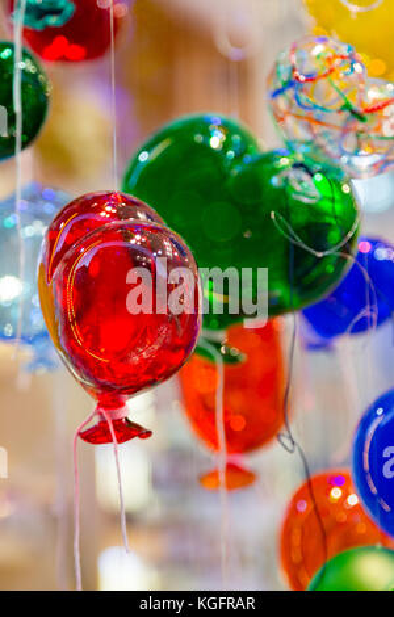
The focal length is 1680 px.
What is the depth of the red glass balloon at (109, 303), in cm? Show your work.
Edge pixels: (96, 192), (149, 437)
Actual size ~ 10.7 cm
Size in the image = sqrt((149 - 96)**2 + (437 - 192)**2) = 251 px
Distance = focal length * actual size / size in the image = 1680 * 10.7 / 251 = 71.6 cm
